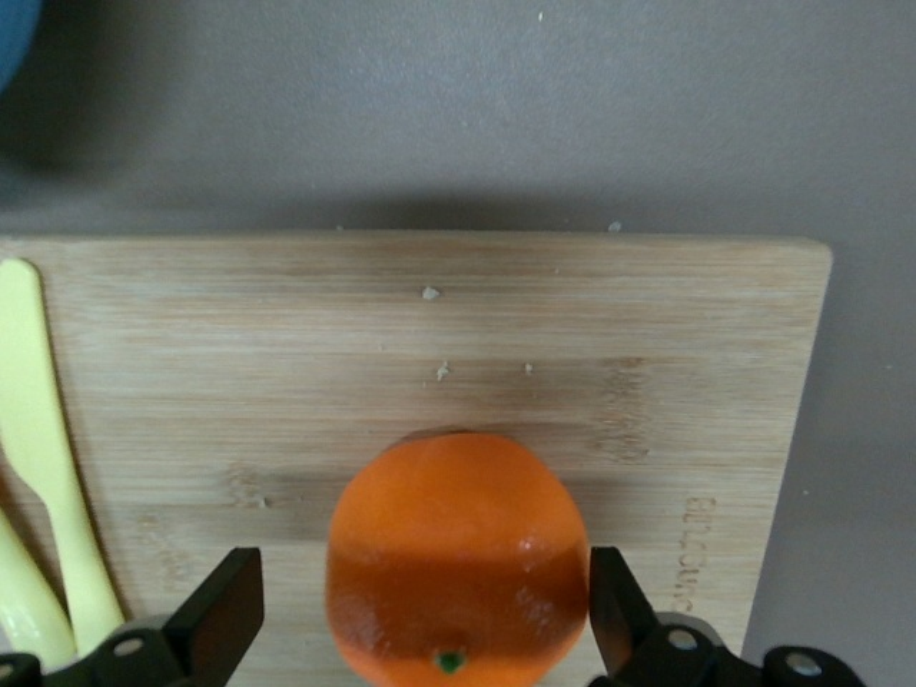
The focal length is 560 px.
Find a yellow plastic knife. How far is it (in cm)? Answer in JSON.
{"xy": [45, 430], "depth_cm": 17.5}
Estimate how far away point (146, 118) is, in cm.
15.9
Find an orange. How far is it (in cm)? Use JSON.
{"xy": [458, 551], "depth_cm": 13.2}
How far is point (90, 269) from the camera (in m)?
0.160
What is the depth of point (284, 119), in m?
0.159
